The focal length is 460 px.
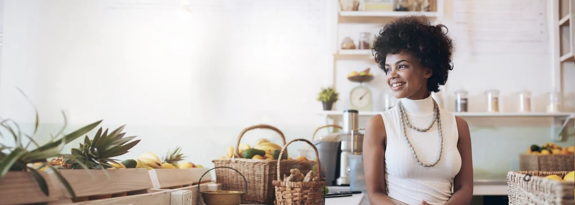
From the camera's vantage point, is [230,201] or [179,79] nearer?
[230,201]

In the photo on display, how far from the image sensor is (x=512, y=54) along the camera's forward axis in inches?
141

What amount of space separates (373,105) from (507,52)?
1.13m

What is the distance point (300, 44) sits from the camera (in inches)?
147

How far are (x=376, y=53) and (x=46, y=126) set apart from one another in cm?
317

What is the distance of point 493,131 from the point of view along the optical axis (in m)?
3.55

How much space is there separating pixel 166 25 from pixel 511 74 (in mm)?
2802

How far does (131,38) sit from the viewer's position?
12.5 ft

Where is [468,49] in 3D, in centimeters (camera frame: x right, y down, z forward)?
(142, -42, 361)

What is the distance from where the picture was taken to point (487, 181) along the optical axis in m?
3.30

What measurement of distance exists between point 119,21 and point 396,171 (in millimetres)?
3083

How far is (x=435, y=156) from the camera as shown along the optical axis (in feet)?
4.84

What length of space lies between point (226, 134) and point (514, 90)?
2.30 meters

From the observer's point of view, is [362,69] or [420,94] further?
[362,69]

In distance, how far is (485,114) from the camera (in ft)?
10.8

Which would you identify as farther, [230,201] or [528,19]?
[528,19]

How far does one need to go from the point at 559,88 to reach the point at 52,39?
409 centimetres

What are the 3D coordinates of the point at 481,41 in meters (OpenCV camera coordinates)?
(1.53, -0.48, 3.61)

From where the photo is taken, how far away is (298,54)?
12.3ft

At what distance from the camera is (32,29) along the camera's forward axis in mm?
3842

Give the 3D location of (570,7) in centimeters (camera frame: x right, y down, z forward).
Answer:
(204, -68, 330)
